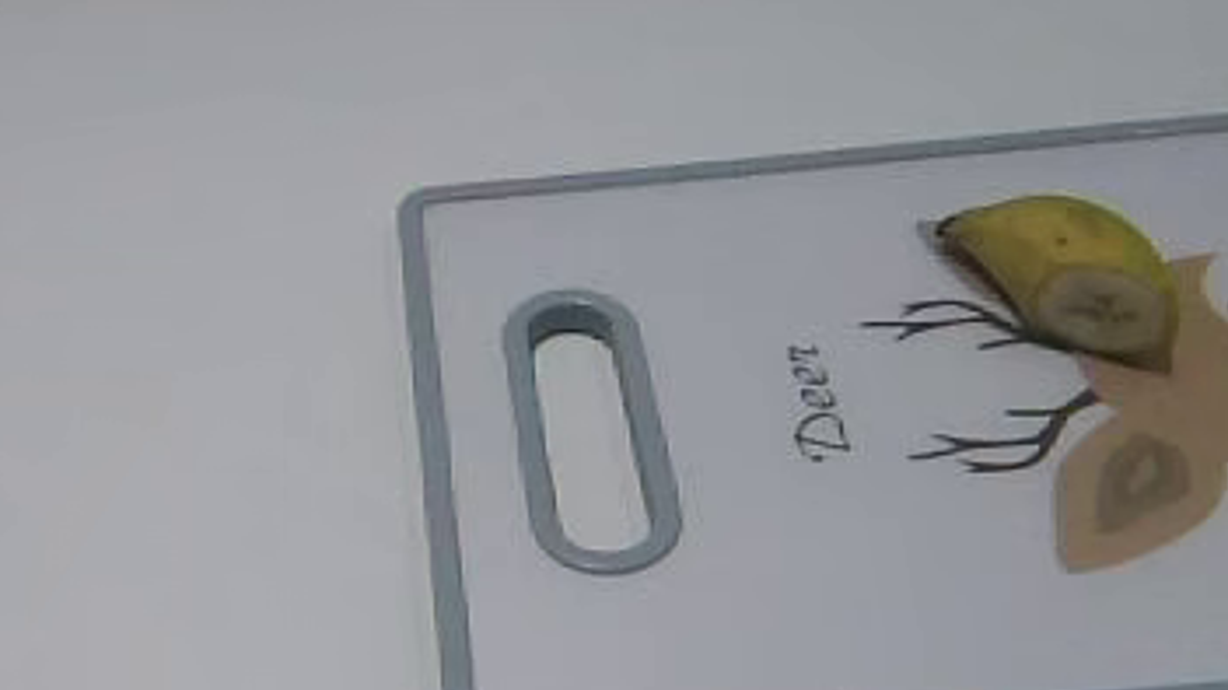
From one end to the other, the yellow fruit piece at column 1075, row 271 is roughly 7.1 centimeters.
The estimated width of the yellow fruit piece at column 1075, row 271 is 4.0 centimeters.
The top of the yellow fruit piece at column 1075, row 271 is 3.2 centimeters above the work surface.
